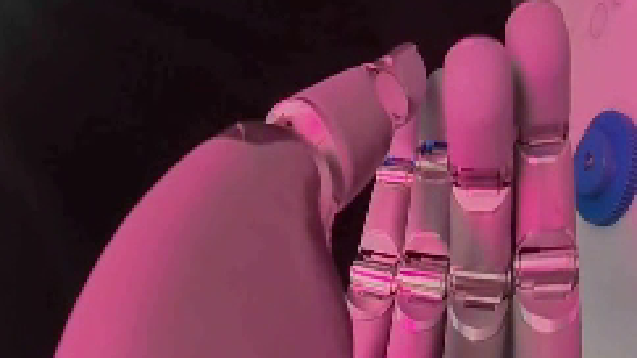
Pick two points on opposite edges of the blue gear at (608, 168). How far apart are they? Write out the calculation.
True size ≈ 5.8 cm
Opposite edges: (608, 111), (608, 225)
Apparent size = 225 - 111 = 114 px
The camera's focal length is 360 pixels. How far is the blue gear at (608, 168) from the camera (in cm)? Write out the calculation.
Distance from the camera = focal length × true size / apparent size = 360 × 5.8 / 114 = 18.3 cm
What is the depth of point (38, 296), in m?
0.598
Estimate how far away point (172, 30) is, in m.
0.755
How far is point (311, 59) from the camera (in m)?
0.706
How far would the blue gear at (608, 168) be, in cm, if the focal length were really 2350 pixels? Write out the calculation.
Distance from the camera = focal length × true size / apparent size = 2350 × 5.8 / 114 = 119.6 cm
